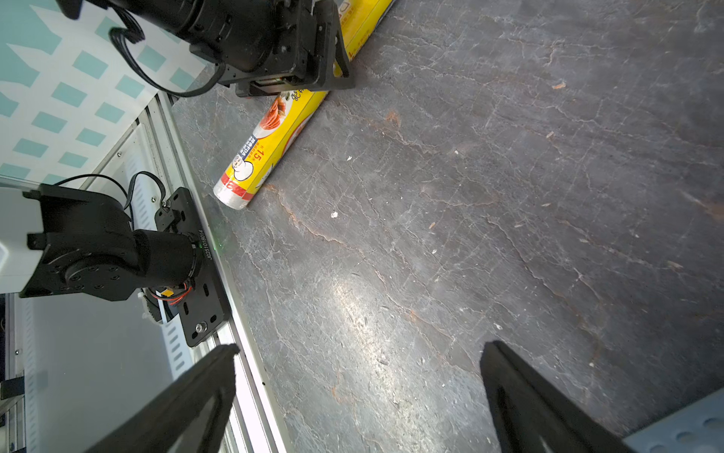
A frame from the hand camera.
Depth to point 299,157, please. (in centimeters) That's 30.1 centimeters.
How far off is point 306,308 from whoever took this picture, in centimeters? Approximately 26.6 centimeters.
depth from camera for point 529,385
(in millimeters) It's about 71 millimeters away.
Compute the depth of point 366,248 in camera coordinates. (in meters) The depth is 0.250 meters.
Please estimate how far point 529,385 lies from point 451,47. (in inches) I get 10.8 inches.
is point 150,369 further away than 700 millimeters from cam No
